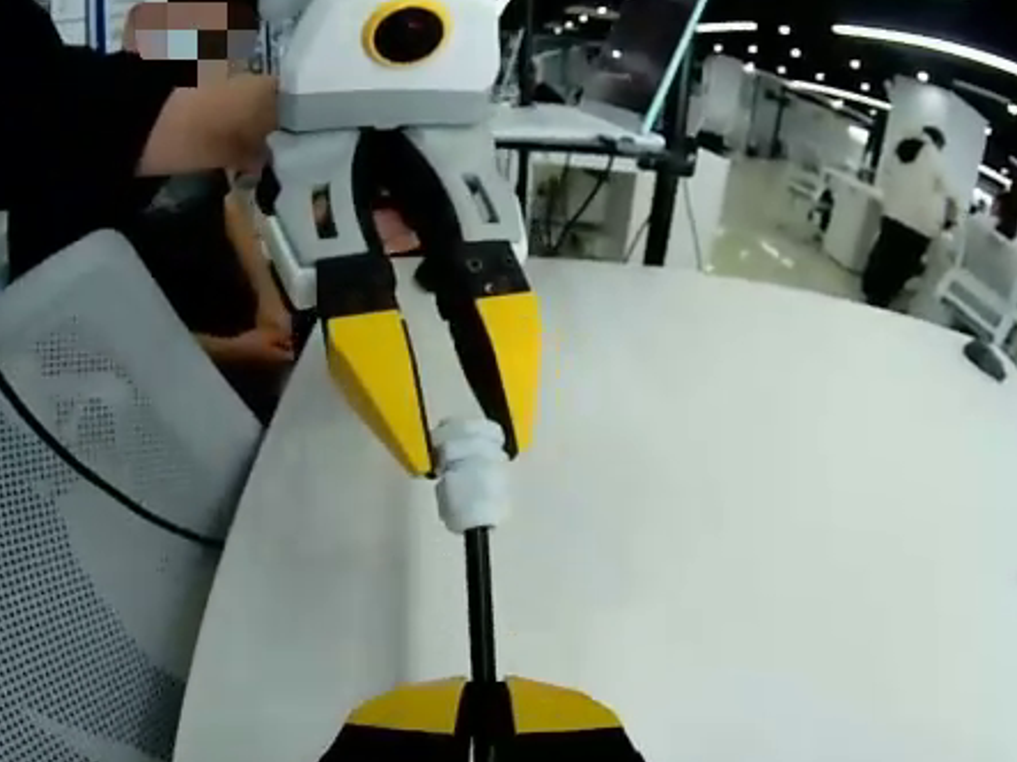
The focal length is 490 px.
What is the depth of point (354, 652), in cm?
19.3
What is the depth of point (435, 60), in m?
0.123
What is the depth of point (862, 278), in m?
2.598
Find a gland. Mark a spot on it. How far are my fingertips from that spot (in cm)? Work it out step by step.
Where the fingertips would meet: at (477, 666), depth ≈ 12.5 cm
Gland: at (469, 476), depth ≈ 12.5 cm
Forward = object depth − fingertip depth = 12.5 − 12.5 = 0.0 cm
Right of the fingertips ≈ -0.2 cm
Down from the fingertips ≈ -5.4 cm
Total distance = √(forward² + right² + down²) = √(0.0² + (-0.2)² + (-5.4)²) = 5.4 cm
